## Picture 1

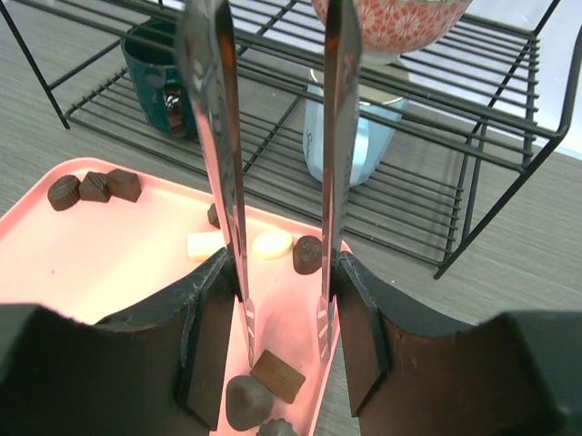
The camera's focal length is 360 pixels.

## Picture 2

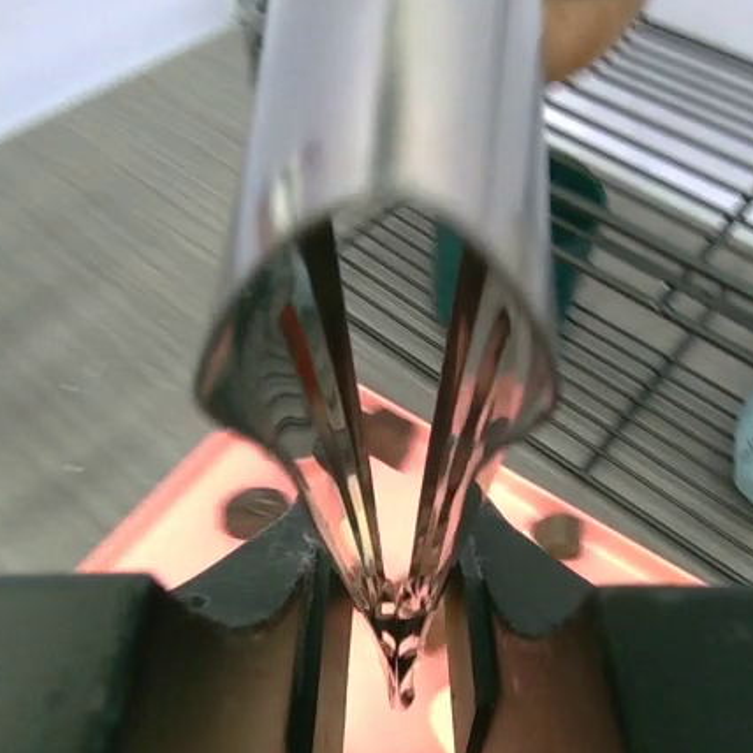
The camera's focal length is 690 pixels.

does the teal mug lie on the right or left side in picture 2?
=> Right.
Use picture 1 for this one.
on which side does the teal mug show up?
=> Left.
